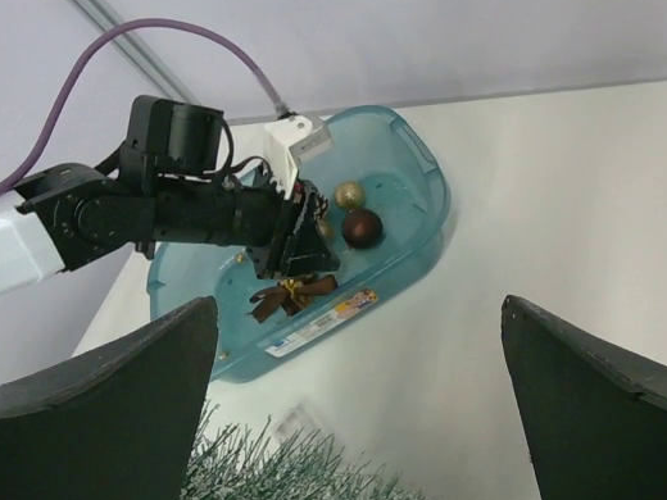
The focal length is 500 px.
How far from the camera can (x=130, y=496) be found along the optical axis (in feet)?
0.32

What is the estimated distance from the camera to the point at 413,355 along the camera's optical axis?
485 millimetres

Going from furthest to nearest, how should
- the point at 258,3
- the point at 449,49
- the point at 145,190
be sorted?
the point at 258,3, the point at 449,49, the point at 145,190

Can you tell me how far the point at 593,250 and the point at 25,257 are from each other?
1.504ft

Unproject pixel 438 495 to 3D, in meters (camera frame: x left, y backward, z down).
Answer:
(-0.086, -0.406, 0.202)

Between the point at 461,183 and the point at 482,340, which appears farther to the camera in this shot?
the point at 461,183

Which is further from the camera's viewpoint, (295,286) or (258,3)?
(258,3)

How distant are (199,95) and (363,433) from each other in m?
0.68

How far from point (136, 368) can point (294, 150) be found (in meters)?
0.35

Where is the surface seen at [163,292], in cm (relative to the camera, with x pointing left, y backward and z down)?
(20.6, -62.2, 5.2)

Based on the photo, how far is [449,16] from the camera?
0.57 m

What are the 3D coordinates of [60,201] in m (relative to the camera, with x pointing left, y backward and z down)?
(0.185, -0.350, -0.033)

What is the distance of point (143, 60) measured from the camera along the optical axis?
0.84 meters

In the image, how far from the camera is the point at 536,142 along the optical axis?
0.55m

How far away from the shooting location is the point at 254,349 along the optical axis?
1.621 feet

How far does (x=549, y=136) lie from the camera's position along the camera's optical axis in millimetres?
543

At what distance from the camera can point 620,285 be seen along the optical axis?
0.42 m

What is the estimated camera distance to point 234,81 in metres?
0.83

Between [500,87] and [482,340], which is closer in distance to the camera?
[482,340]

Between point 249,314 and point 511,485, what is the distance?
0.36 meters

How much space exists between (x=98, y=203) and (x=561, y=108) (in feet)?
1.59

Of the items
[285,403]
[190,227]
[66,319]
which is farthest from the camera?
[66,319]

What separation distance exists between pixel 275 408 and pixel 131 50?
0.63 metres
